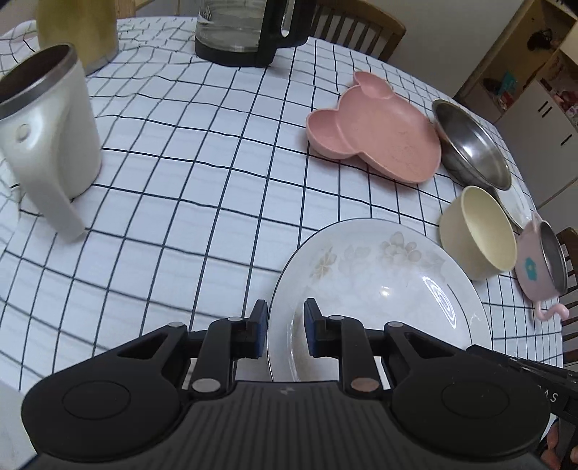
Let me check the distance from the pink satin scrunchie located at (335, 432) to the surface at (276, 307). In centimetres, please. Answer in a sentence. This image doesn't seem to have a pink satin scrunchie in it.
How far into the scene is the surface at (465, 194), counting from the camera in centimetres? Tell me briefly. 27.7 centimeters.
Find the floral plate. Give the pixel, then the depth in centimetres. (379, 289), 21.2 centimeters
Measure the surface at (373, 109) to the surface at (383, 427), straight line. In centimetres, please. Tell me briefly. Estimated: 41.5 centimeters.
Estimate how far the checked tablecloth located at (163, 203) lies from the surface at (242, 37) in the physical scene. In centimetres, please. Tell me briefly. Straight line: 27.6 centimeters.
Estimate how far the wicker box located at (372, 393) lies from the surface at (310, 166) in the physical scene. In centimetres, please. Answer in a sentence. I don't see a wicker box.
